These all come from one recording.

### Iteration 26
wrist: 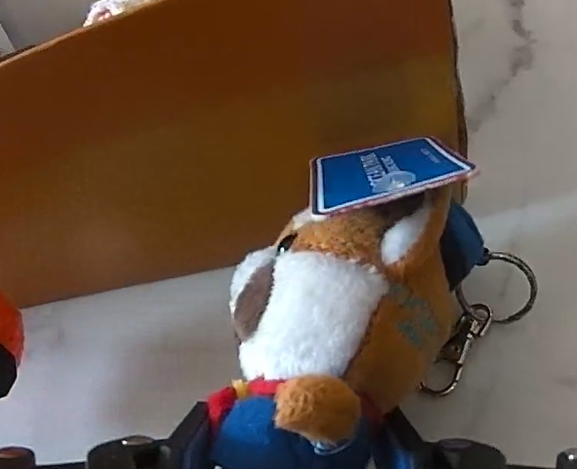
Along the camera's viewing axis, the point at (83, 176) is 6.9 inches out.
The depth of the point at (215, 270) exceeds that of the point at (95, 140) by 2.3 inches.
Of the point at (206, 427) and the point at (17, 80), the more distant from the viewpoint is the point at (17, 80).
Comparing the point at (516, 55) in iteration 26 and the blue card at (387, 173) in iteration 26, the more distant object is the point at (516, 55) in iteration 26.

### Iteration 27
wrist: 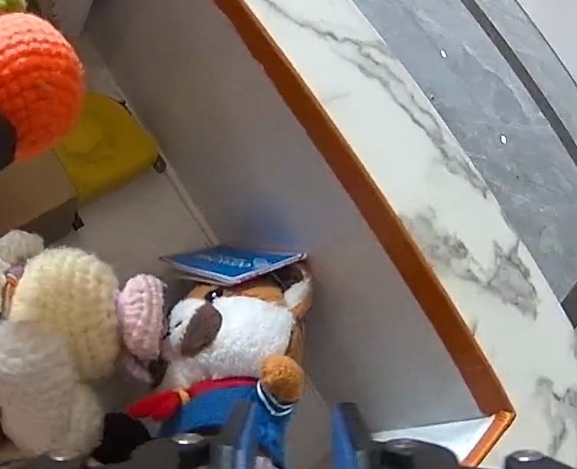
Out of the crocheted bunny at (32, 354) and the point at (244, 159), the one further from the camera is the point at (244, 159).
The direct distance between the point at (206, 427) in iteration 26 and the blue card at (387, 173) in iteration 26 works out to 2.7 inches.
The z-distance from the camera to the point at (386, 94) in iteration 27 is 14.9 inches.
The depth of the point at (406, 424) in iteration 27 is 8.9 inches.
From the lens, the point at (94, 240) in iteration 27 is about 10.0 inches away.
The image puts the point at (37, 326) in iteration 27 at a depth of 6.3 inches.
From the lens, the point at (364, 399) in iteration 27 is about 9.5 inches away.
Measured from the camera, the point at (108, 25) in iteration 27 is 10.2 inches away.
